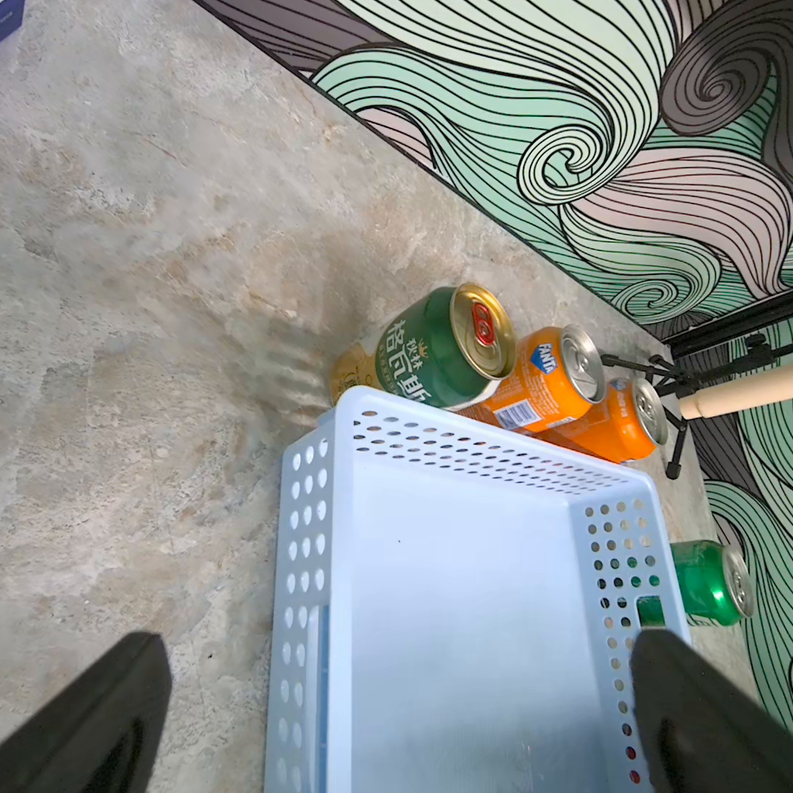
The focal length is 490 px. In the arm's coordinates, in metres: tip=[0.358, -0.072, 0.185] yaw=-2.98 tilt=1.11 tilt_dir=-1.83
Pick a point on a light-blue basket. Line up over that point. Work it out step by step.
Light-blue basket: at (465, 442)
Spot straight below the gripper: (145, 654)
Error right in the image ≈ 0.148 m
Error up in the image ≈ 0.111 m
Image right, in the arm's axes = (cos(yaw), sin(yaw)) = (cos(-2.98), sin(-2.98)) = (-0.987, -0.161)
Image up, in the arm's axes = (-sin(yaw), cos(yaw)) = (0.161, -0.987)
Move = error right × image right + error up × image up = 0.148 × (-0.987, -0.161) + 0.111 × (0.161, -0.987) = (-0.128, -0.133) m
New position = tip + move = (0.358, -0.072) + (-0.128, -0.133) = (0.230, -0.205) m
Length of the move = √((-0.128)² + (-0.133)²) = 0.185 m
Lined up before moving (within 0.02 m)? 0.185 ≥ 0.02, so no
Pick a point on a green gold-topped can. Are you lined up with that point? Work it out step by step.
Green gold-topped can: at (434, 360)
Spot straight below the gripper: (145, 654)
Error right in the image ≈ 0.091 m
Error up in the image ≈ 0.131 m
Image right, in the arm's axes = (cos(yaw), sin(yaw)) = (cos(-2.98), sin(-2.98)) = (-0.987, -0.161)
Image up, in the arm's axes = (-sin(yaw), cos(yaw)) = (0.161, -0.987)
Move = error right × image right + error up × image up = 0.091 × (-0.987, -0.161) + 0.131 × (0.161, -0.987) = (-0.069, -0.144) m
New position = tip + move = (0.358, -0.072) + (-0.069, -0.144) = (0.289, -0.216) m
Length of the move = √((-0.069)² + (-0.144)²) = 0.160 m
Lined up (within 0.02 m)? 0.160 ≥ 0.02, so no
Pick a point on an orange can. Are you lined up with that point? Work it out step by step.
Orange can: at (547, 382)
Spot straight below the gripper: (145, 654)
Error right in the image ≈ 0.191 m
Error up in the image ≈ 0.149 m
Image right, in the arm's axes = (cos(yaw), sin(yaw)) = (cos(-2.98), sin(-2.98)) = (-0.987, -0.161)
Image up, in the arm's axes = (-sin(yaw), cos(yaw)) = (0.161, -0.987)
Move = error right × image right + error up × image up = 0.191 × (-0.987, -0.161) + 0.149 × (0.161, -0.987) = (-0.165, -0.178) m
New position = tip + move = (0.358, -0.072) + (-0.165, -0.178) = (0.193, -0.250) m
Length of the move = √((-0.165)² + (-0.178)²) = 0.243 m
Lined up (within 0.02 m)? 0.243 ≥ 0.02, so no
